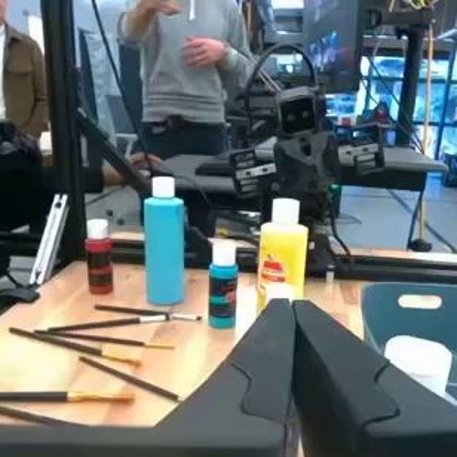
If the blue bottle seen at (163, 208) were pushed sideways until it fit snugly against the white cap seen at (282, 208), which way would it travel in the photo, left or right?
right

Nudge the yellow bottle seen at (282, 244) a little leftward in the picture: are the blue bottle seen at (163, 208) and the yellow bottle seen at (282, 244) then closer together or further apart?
closer together

